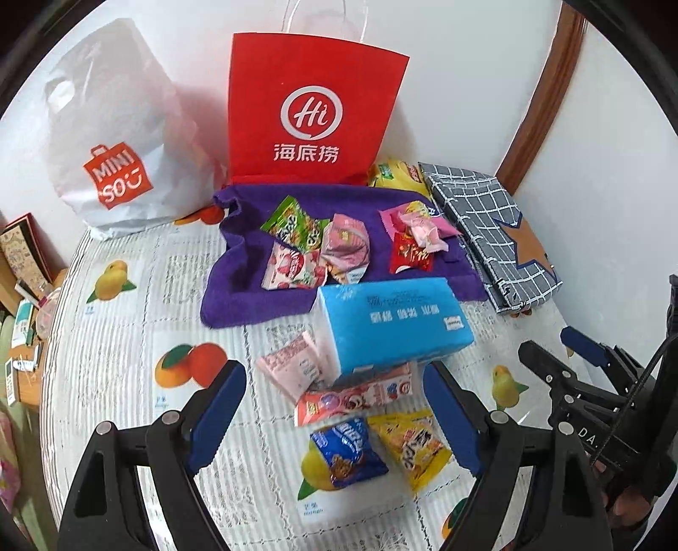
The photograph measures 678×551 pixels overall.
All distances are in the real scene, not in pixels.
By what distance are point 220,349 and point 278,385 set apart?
0.082 metres

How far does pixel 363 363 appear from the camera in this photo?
20.9 cm

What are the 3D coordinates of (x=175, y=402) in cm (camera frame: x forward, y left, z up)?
(20.1, 15.4, -10.3)

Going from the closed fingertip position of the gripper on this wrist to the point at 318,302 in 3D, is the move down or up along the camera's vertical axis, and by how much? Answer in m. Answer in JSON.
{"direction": "up", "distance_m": 0.027}

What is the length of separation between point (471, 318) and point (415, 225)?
0.154 m

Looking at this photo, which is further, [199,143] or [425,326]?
[199,143]

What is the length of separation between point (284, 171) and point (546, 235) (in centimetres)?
65.7

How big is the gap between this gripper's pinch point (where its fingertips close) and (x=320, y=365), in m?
0.128

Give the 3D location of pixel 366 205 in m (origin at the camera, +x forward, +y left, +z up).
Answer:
(0.419, -0.053, 0.151)

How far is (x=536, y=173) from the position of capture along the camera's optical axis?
49.1 cm

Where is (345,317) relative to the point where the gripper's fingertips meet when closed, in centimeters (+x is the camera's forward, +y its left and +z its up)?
(9.7, -0.9, 1.5)

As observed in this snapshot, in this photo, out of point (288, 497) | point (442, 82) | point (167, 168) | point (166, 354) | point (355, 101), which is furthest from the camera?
point (442, 82)

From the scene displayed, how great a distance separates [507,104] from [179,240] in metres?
0.754

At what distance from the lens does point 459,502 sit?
18.6cm

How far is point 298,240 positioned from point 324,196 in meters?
0.122

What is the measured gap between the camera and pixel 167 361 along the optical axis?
0.222m

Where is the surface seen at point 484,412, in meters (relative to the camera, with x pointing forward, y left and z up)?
(0.071, -0.051, -0.040)

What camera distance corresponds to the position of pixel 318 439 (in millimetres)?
205

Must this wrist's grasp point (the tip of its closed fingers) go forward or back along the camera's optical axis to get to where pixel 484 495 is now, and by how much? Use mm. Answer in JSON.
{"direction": "back", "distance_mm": 90}

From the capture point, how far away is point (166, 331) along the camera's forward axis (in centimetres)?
23.9

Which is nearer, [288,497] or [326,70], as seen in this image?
[288,497]

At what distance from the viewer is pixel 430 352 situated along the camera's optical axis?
0.230m

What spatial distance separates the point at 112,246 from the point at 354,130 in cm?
40.1

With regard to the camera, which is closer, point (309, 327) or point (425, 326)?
point (425, 326)

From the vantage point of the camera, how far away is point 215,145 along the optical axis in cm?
36.5

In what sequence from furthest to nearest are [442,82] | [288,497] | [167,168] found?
[442,82] → [167,168] → [288,497]

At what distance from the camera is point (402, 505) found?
0.600 feet
